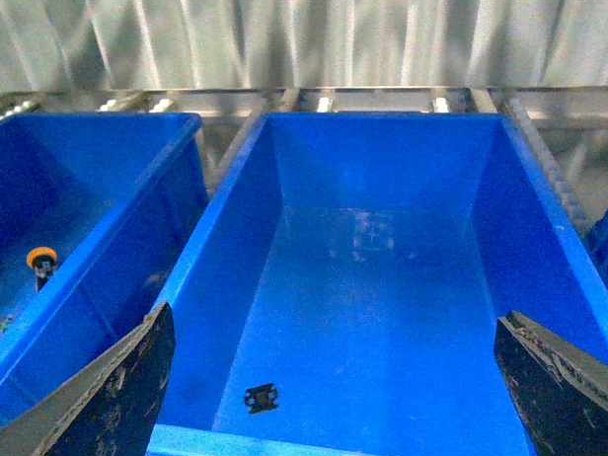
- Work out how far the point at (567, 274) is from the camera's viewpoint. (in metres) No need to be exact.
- 0.33 m
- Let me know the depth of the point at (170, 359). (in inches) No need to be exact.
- 4 in
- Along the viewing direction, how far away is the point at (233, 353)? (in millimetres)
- 460 mm
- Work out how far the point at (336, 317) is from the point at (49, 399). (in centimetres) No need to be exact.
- 46 cm
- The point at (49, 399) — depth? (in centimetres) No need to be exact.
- 7 cm
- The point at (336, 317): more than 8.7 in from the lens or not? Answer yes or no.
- yes
